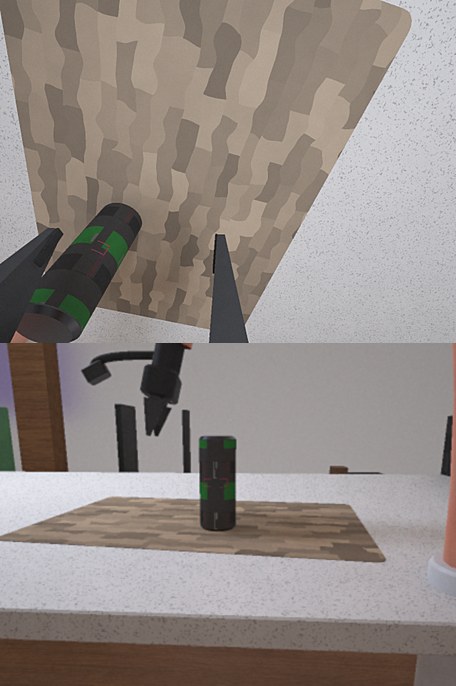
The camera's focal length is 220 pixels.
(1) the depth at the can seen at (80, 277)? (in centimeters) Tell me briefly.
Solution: Around 18.8 cm.
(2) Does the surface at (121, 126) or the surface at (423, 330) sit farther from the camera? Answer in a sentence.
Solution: The more distant is the surface at (423, 330).
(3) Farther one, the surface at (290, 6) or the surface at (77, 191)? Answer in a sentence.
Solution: That would be the surface at (77, 191).
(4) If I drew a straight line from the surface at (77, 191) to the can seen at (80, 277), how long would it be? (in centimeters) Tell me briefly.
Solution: Around 12.3 cm.
